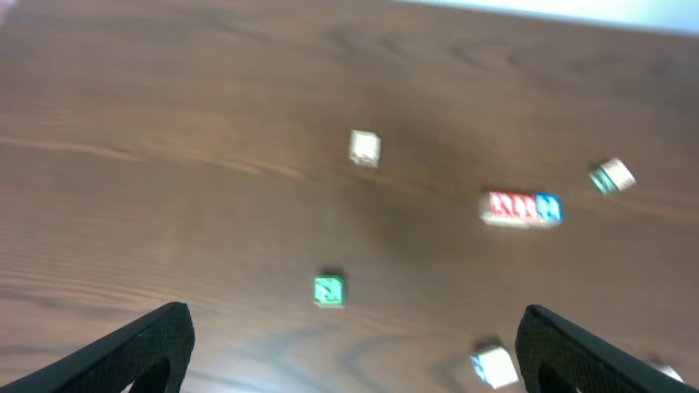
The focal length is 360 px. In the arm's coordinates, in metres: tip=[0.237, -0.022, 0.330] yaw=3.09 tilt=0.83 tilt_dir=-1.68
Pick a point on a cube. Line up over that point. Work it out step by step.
Cube: pixel (329, 293)
Where the gripper would land: (330, 332)
Gap right in the image: about -0.003 m
Gap up in the image: about 0.042 m
Image right, in the arm's axes = (cos(yaw), sin(yaw)) = (cos(3.09), sin(3.09)) = (-0.999, 0.052)
Image up, in the arm's axes = (-sin(yaw), cos(yaw)) = (-0.052, -0.999)
Move = gap right * image right + gap up * image up = -0.003 * (-0.999, 0.052) + 0.042 * (-0.052, -0.999) = (0.001, -0.042) m
Goal = tip + move = (0.237, -0.022) + (0.001, -0.042) = (0.238, -0.064) m
Length of the move = sqrt(0.001^2 + (-0.042)^2) = 0.042 m
Lined up already (within 0.02 m)? 0.042 >= 0.02, so no
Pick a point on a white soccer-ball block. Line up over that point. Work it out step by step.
White soccer-ball block: pixel (494, 366)
Where the gripper would land: (330, 332)
Gap right in the image: about 0.179 m
Gap up in the image: about -0.033 m
Image right, in the arm's axes = (cos(yaw), sin(yaw)) = (cos(3.09), sin(3.09)) = (-0.999, 0.052)
Image up, in the arm's axes = (-sin(yaw), cos(yaw)) = (-0.052, -0.999)
Move = gap right * image right + gap up * image up = 0.179 * (-0.999, 0.052) + (-0.033) * (-0.052, -0.999) = (-0.177, 0.042) m
Goal = tip + move = (0.237, -0.022) + (-0.177, 0.042) = (0.060, 0.020) m
Length of the move = sqrt((-0.177)^2 + 0.042^2) = 0.182 m
Lined up already (within 0.02 m)? 0.182 >= 0.02, so no
